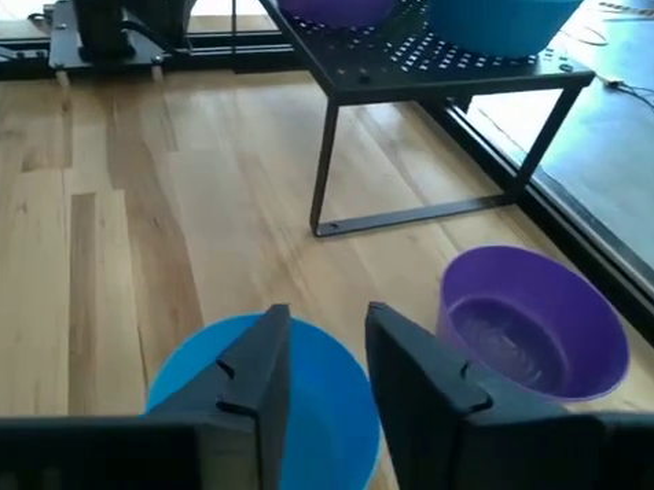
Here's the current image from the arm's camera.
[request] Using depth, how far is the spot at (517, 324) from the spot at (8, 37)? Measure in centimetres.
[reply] 64.8 cm.
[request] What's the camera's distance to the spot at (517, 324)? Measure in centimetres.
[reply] 34.5 cm.
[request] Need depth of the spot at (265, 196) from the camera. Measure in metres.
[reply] 0.408 m.
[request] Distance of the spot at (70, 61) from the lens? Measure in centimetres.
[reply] 48.4 cm.
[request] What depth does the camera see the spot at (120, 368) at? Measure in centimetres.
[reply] 27.3 cm.
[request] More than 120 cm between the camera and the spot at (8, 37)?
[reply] No.
